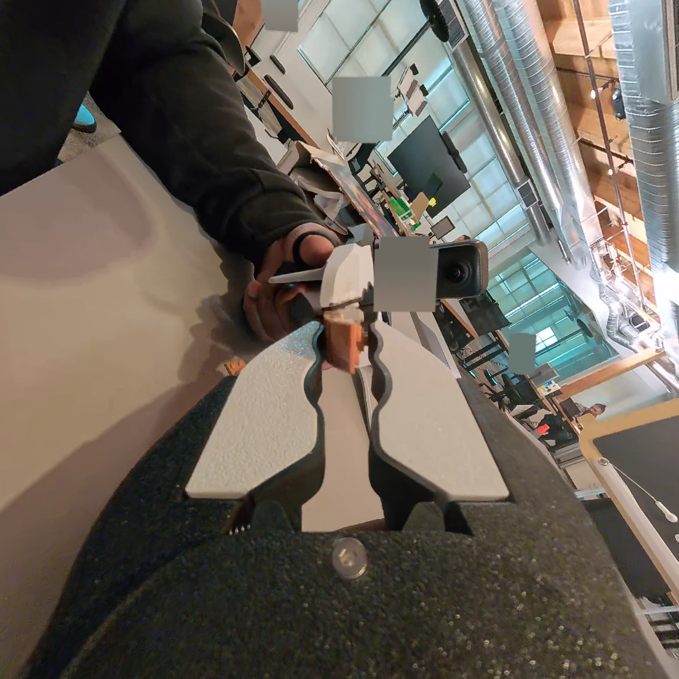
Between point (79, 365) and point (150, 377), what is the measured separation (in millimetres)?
33

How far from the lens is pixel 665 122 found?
2302 mm

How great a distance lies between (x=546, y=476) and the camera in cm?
6.5

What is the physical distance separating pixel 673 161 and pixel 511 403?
3.27 meters

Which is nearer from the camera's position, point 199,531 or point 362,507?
point 199,531

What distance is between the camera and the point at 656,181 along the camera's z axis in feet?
8.89

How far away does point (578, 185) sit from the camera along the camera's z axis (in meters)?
4.76

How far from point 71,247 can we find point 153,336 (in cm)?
7.1

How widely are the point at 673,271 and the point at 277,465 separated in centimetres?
502.0

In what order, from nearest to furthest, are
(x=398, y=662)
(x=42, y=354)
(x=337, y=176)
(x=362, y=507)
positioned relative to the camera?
(x=398, y=662)
(x=42, y=354)
(x=362, y=507)
(x=337, y=176)

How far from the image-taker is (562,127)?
4.23 m

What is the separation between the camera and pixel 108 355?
0.569 ft

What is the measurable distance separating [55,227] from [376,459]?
0.791 feet

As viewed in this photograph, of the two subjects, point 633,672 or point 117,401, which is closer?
point 633,672

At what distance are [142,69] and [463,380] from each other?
37.0 centimetres

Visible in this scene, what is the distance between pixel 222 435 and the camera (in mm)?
75

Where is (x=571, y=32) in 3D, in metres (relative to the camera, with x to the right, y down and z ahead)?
(2.648, -3.471, 3.502)

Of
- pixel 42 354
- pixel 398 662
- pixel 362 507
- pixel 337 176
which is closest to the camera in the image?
pixel 398 662

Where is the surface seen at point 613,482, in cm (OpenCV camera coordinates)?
(40.7, 21.4, 43.5)

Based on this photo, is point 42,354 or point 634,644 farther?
point 42,354

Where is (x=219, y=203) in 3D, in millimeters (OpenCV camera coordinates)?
(-113, -128, 296)

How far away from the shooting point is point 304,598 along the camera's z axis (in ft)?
0.14

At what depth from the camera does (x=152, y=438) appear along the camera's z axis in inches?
6.50
